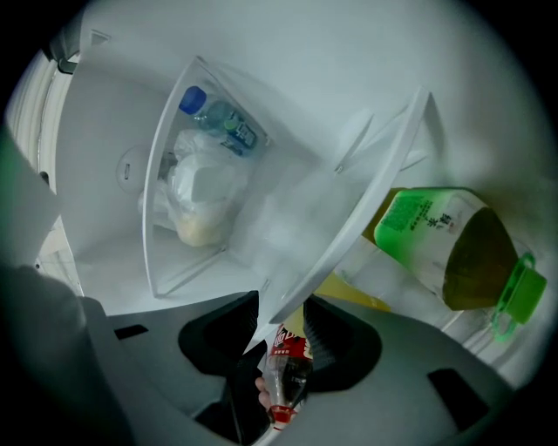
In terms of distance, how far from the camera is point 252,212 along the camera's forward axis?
0.396m

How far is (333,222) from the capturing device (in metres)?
0.336

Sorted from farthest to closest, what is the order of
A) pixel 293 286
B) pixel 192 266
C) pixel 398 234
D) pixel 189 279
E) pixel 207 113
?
pixel 293 286 → pixel 192 266 → pixel 189 279 → pixel 207 113 → pixel 398 234

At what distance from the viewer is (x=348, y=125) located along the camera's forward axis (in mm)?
112

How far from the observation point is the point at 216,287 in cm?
31.6

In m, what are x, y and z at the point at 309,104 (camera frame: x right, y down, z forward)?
(0.034, -0.128, 0.109)

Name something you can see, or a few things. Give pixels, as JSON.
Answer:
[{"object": "green tea bottle", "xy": [453, 248]}, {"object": "clear bin", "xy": [166, 219]}]

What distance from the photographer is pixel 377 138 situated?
0.332ft

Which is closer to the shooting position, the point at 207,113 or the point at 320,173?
the point at 207,113

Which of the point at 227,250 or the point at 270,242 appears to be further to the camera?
the point at 227,250

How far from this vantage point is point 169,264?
28.9cm

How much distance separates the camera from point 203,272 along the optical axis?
336 millimetres

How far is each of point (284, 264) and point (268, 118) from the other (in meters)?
0.379

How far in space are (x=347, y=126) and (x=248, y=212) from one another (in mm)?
338

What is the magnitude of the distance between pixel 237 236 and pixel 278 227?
0.148 m

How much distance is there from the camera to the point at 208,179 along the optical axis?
0.215m

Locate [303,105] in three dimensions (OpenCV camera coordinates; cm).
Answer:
(2.9, -13.4, 11.7)

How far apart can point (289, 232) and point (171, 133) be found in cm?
40.9
